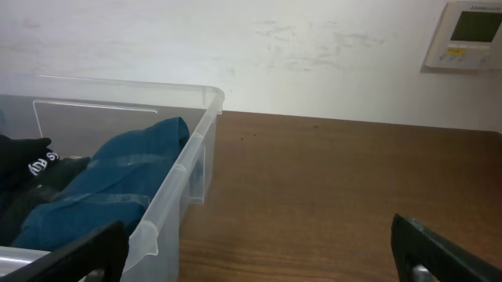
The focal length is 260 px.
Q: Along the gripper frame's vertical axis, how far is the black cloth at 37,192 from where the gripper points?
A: Down: 10.0 cm
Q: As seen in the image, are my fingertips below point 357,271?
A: No
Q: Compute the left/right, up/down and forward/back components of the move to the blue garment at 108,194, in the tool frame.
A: Left: 14.0 cm, down: 8.3 cm, forward: 13.4 cm
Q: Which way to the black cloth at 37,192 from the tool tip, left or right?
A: Left
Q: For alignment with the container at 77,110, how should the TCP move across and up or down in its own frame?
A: Left: 25.8 cm, down: 4.6 cm
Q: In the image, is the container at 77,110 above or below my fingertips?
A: Above
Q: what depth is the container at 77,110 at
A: 37.7 cm
